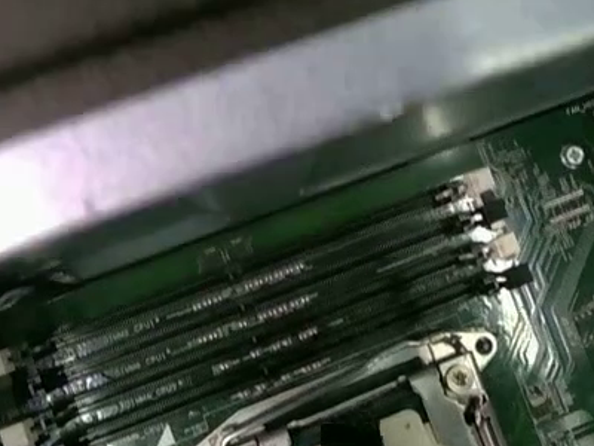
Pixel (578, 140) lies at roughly 7.6 in from the camera.
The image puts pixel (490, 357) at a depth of 7.4 in.
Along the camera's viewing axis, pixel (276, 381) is 7.2 in out.
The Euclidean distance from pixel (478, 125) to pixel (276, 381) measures 4.0 in.
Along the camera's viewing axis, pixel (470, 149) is 7.5 in out.
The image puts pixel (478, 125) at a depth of 7.2 in.
